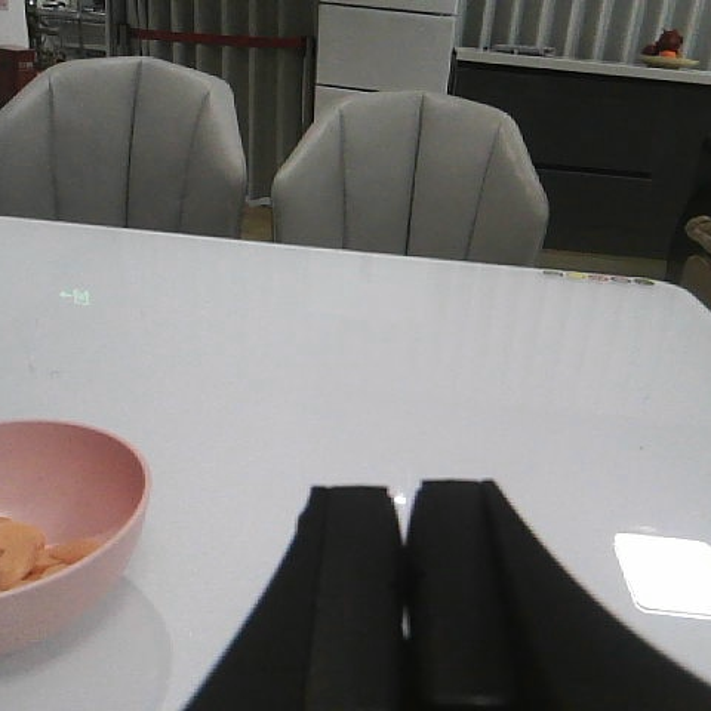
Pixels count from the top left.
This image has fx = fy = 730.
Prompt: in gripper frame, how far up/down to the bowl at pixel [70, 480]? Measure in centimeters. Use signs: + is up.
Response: -13

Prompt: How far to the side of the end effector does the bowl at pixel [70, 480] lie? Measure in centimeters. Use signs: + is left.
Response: 17

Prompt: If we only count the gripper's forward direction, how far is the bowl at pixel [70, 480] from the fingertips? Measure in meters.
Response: 0.23

